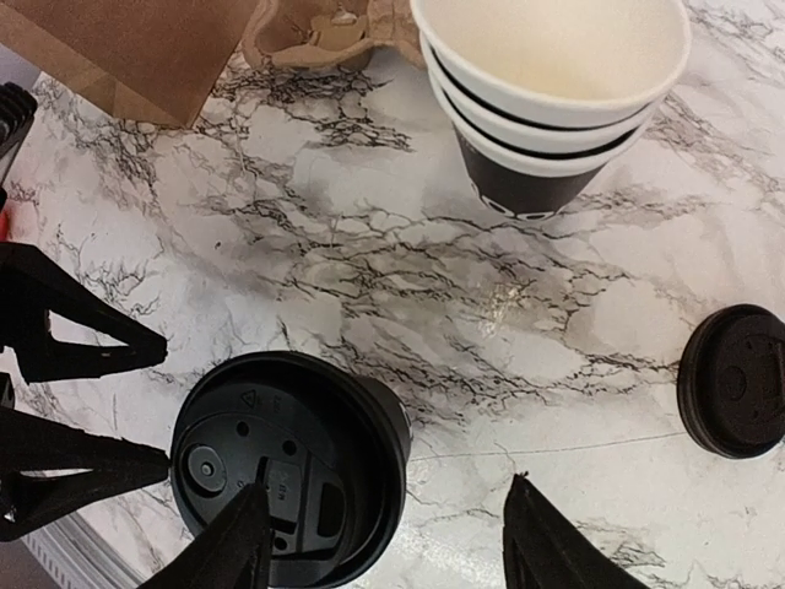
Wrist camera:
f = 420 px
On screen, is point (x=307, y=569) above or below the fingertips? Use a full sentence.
Point (x=307, y=569) appears below the fingertips in the frame.
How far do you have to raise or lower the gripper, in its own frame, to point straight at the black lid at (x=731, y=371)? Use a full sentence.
The up/down move of the end effector in its own frame that lines it up with the black lid at (x=731, y=371) is 2.6 centimetres down.
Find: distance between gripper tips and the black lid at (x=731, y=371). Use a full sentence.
The gap from the gripper tips to the black lid at (x=731, y=371) is around 20.2 centimetres.
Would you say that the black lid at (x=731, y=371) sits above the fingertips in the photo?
Yes.
